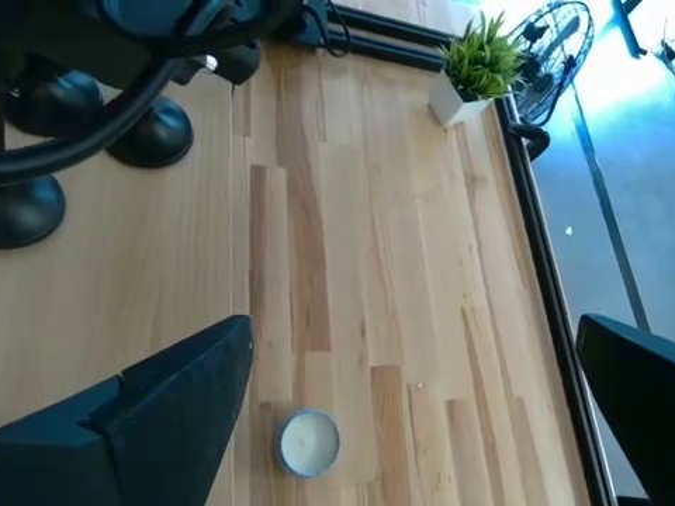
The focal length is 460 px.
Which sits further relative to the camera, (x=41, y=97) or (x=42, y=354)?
(x=41, y=97)

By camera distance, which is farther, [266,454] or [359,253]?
[359,253]

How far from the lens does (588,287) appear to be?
1839mm

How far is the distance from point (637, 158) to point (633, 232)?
20.31 inches

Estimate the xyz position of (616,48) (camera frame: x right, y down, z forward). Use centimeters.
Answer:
(173.5, -127.6, 264.7)

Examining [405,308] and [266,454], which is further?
[405,308]

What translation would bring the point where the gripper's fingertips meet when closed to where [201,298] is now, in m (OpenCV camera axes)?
(-0.120, 0.015, 0.237)

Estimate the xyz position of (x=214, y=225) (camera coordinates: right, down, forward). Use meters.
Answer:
(-0.096, -0.022, 0.369)

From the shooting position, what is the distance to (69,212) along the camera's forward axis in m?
0.341

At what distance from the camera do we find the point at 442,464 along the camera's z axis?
50.0 cm

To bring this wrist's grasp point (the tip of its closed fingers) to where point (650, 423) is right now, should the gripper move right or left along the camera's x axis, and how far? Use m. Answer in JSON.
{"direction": "right", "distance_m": 0.036}

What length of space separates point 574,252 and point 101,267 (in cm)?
196.5

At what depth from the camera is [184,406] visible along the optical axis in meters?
0.078

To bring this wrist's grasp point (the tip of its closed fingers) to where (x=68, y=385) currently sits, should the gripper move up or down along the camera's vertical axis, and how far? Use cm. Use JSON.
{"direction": "down", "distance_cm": 6.5}

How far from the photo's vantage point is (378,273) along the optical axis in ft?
1.865

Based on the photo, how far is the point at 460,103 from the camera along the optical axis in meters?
0.641

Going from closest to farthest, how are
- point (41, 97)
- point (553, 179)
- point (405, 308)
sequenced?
1. point (41, 97)
2. point (405, 308)
3. point (553, 179)

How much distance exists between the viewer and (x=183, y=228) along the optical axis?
0.362 meters

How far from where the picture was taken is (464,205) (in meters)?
0.651

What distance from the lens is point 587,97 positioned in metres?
2.356

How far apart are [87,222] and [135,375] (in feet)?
1.004

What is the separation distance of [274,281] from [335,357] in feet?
0.359

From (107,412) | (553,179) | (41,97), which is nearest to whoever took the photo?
(107,412)

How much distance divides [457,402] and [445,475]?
0.082m

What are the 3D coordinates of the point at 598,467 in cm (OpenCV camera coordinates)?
(32.9, 27.1, 54.0)

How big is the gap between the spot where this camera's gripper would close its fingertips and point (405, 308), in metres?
0.461

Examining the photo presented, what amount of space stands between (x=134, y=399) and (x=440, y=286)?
21.50 inches
